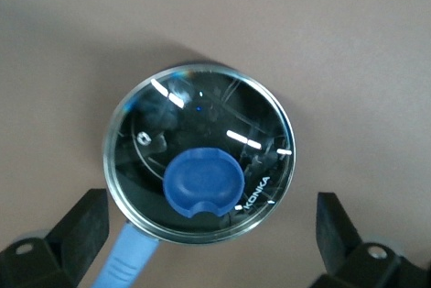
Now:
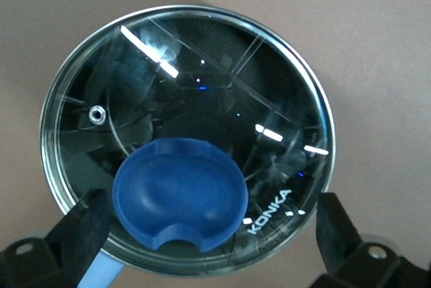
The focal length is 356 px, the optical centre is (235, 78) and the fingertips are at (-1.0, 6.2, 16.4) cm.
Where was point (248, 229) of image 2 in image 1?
[245, 202]
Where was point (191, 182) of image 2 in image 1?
[209, 175]
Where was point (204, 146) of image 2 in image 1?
[216, 151]
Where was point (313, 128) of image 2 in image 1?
[281, 137]
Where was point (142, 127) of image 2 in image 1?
[167, 144]
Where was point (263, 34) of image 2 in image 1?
[243, 79]
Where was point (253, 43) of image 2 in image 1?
[236, 82]
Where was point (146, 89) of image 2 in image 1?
[174, 120]
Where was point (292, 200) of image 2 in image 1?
[270, 184]
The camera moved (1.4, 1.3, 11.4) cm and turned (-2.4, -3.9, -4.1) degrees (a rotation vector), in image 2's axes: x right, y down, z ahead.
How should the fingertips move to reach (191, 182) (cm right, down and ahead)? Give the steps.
In image 1: (209, 175)
Lens distortion: small
Without the rotation = (209, 175) rotated by (2.4, 3.9, 4.1) degrees = (227, 158)
Disparity in x = 227 - 191 = 36 px
Pixels from centre = 227 - 235 = -8 px
Depth = (focal length * move right - pixels from centre * move ahead) / disparity = (356 * 1.4 - (-8) * 11.4) / 36 = (498.4 - (-91.2)) / 36 = 589.6 / 36 = 16.4 cm
Right of the camera = (x - centre x) * depth / focal length = (191 - 235) * 16.4 / 356 = -2.0 cm
Down from the camera = (y - centre y) * depth / focal length = (182 - 78) * 16.4 / 356 = 4.8 cm
Offset = (right, down, depth) - fingertips = (-2.0, 4.8, 16.4) - (-1.0, 6.2, 16.4) = (-1.0, -1.4, 0.0) cm
If I closed now, would that point be between the fingertips? maybe
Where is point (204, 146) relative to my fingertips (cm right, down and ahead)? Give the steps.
In image 1: (216, 151)
Lens distortion: small
Without the rotation = (216, 151) rotated by (2.4, 3.9, 4.1) degrees = (236, 135)
Disparity in x = 236 - 204 = 32 px
Pixels from centre = 236 - 235 = 1 px
Depth = (focal length * move right - pixels from centre * move ahead) / disparity = (356 * 1.4 - 1 * 11.4) / 32 = (498.4 - 11.4) / 32 = 487 / 32 = 15.2 cm
Right of the camera = (x - centre x) * depth / focal length = (204 - 235) * 15.2 / 356 = -1.3 cm
Down from the camera = (y - centre y) * depth / focal length = (146 - 78) * 15.2 / 356 = 2.9 cm
Offset = (right, down, depth) - fingertips = (-1.3, 2.9, 15.2) - (-1.0, 6.2, 16.4) = (-0.3, -3.3, -1.2) cm
If I closed now, would that point be between the fingertips? no
